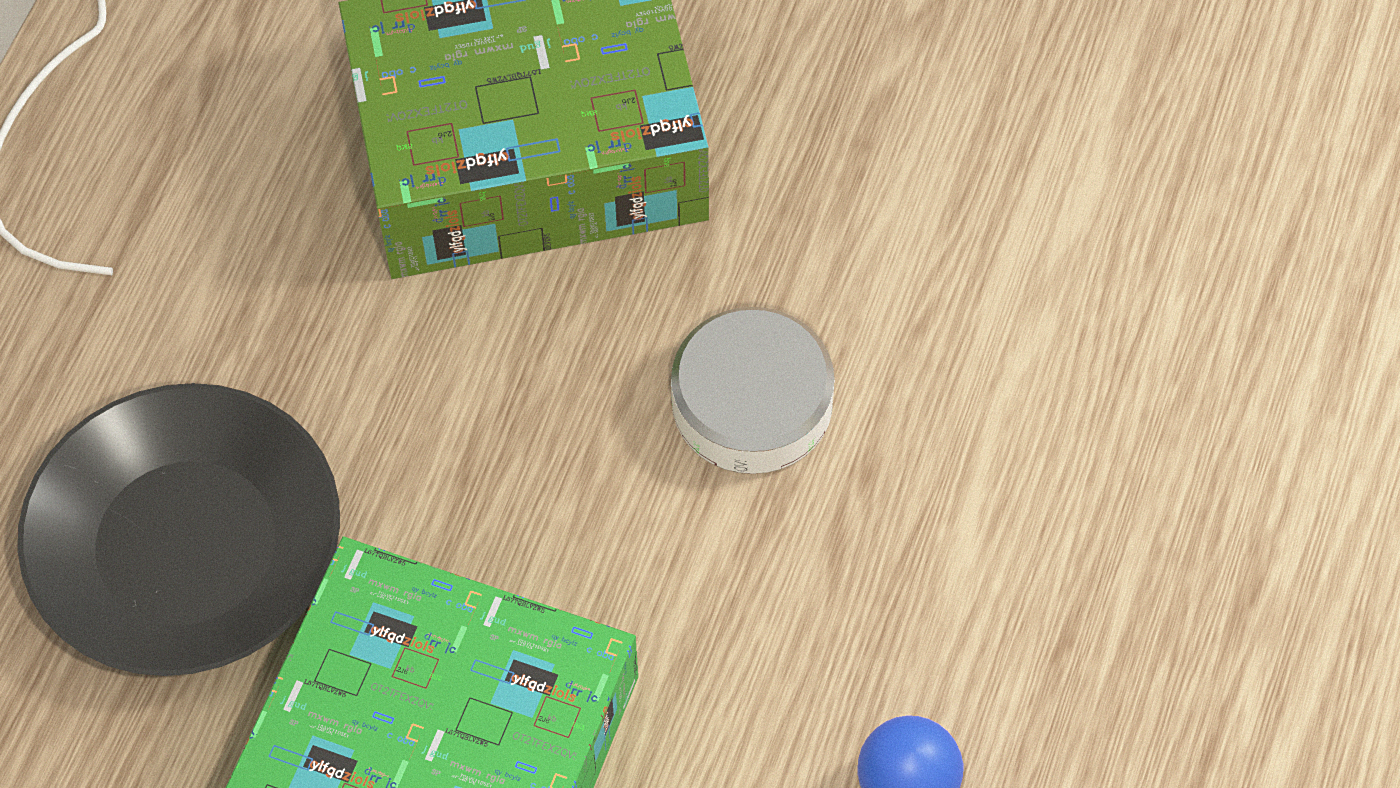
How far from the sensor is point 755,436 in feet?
4.921

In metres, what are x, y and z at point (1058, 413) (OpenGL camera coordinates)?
(0.190, -0.010, -1.544)

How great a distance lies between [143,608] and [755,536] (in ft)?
1.036

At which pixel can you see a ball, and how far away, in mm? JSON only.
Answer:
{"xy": [910, 756], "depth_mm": 1401}

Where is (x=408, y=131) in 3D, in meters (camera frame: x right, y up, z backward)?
(-0.154, 0.138, -1.539)

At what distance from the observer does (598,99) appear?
5.076 feet

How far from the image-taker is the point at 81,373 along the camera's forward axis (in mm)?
1559

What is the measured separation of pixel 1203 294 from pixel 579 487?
1.162 ft

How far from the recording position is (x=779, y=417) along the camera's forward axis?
1505mm

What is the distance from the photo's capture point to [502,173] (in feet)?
5.007

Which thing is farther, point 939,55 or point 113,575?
point 939,55

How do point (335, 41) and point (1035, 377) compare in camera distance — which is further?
point (335, 41)

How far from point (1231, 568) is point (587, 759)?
1.156 feet

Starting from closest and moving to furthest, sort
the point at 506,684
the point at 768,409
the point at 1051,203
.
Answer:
the point at 506,684, the point at 768,409, the point at 1051,203

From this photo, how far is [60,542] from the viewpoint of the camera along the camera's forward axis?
149.9 centimetres

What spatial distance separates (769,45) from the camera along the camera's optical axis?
165.4 centimetres

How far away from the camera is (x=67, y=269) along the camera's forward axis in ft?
5.207

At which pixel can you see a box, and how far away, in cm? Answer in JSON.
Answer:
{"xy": [523, 125], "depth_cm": 154.0}

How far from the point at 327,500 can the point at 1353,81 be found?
2.035ft
